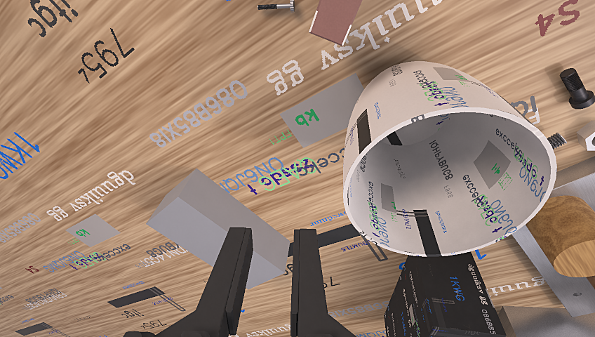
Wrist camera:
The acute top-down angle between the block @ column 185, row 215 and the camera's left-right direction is 47 degrees.
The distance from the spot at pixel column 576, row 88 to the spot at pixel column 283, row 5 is 19.5 cm.
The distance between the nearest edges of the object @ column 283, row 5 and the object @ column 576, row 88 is 17.6 cm.
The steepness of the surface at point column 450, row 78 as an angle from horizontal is 87 degrees.
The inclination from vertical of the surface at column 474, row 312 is 0 degrees.
